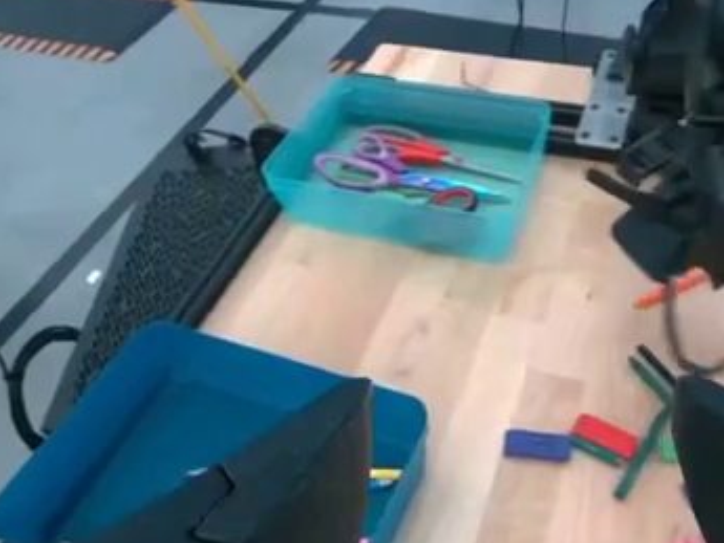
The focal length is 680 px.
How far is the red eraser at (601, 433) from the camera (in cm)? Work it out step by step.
Actual span ≈ 5.0 cm
Edges: (576, 421), (636, 450)
Apparent span = √((636 - 576)² + (450 - 421)²) = 67 px
Distance from the camera = focal length · actual span / apparent span = 680 · 5.0 / 67 = 50.7 cm
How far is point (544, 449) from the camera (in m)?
0.52
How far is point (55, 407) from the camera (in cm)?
93.0
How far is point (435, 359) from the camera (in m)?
0.59
